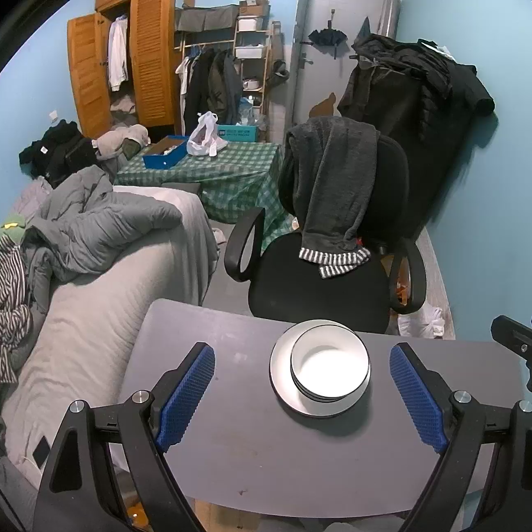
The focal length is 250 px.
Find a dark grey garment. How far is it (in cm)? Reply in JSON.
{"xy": [333, 150], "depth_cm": 72.3}
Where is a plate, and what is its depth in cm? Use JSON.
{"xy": [282, 383], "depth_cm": 38.2}
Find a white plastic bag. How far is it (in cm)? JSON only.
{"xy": [205, 141], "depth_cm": 143.1}
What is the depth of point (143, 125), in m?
1.645
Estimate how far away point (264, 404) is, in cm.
40.0
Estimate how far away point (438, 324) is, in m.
0.882
